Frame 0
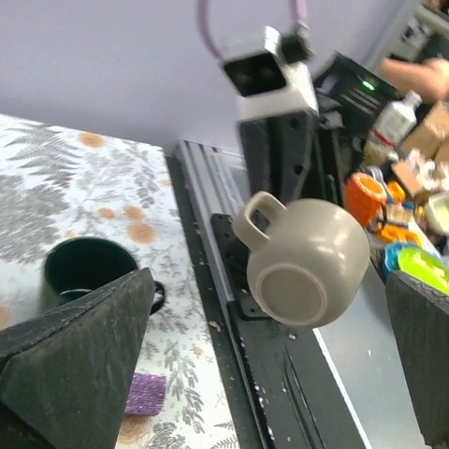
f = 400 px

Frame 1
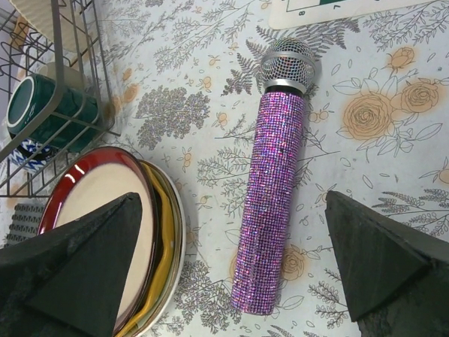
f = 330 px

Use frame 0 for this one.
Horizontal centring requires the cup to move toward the left.
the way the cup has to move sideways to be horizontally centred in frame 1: right.
